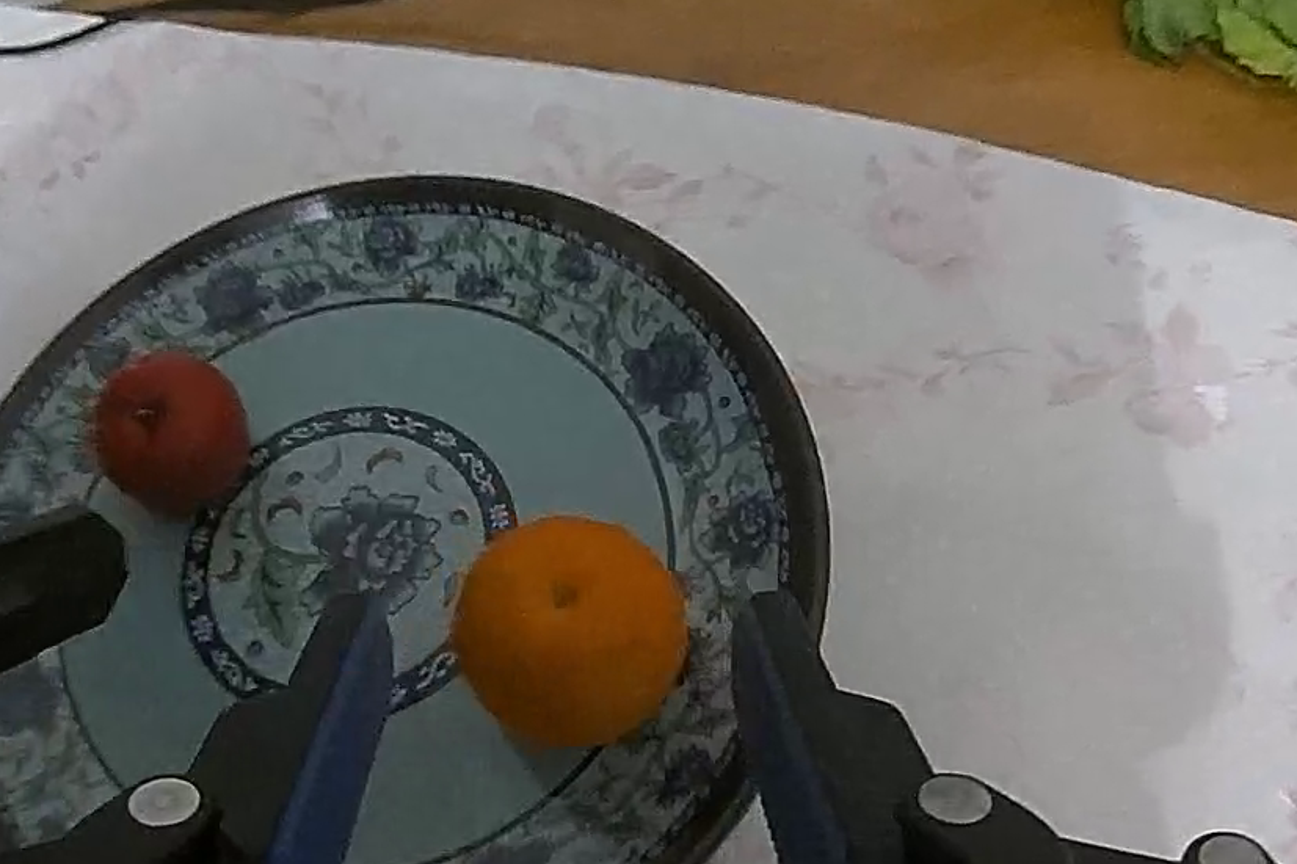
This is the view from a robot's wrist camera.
the orange at x=568, y=629 depth (from camera)	133 mm.
estimated width of the orange at x=568, y=629	35 mm.
3D distance between the blue patterned plate at x=447, y=359 and the orange at x=568, y=629	82 mm.
